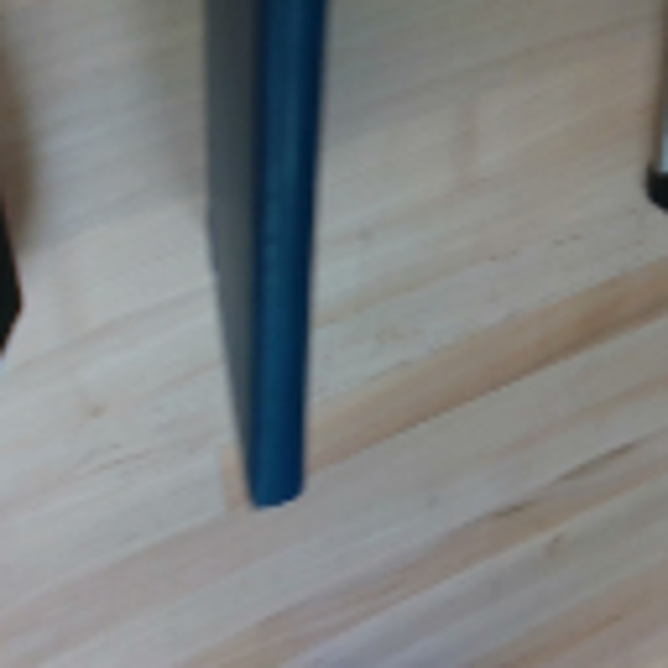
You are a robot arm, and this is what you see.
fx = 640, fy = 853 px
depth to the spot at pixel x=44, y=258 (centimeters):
31
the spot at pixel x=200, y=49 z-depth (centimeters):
30
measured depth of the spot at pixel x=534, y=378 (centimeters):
42
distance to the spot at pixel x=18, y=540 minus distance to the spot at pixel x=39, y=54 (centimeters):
7
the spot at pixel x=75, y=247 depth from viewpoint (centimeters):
31
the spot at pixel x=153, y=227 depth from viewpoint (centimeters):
32
